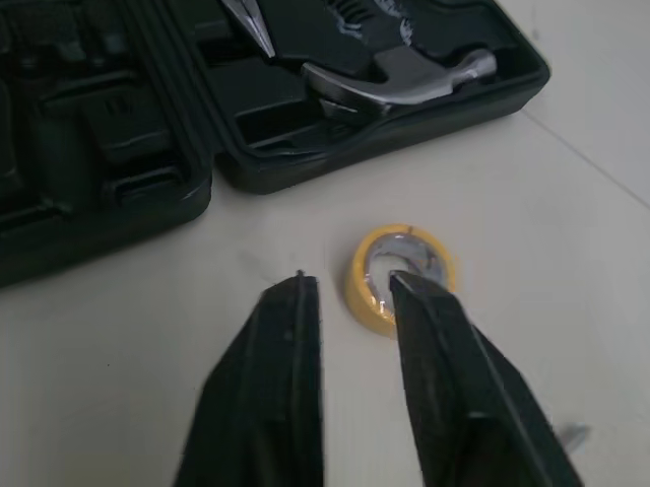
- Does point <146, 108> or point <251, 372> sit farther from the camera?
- Point <146, 108>.
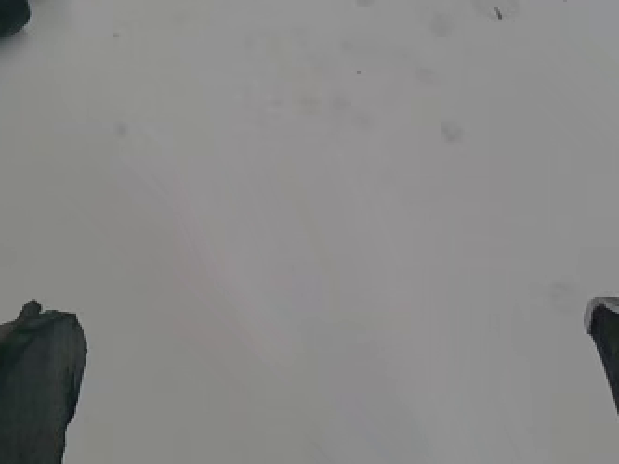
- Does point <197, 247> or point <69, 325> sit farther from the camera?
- Point <197, 247>.
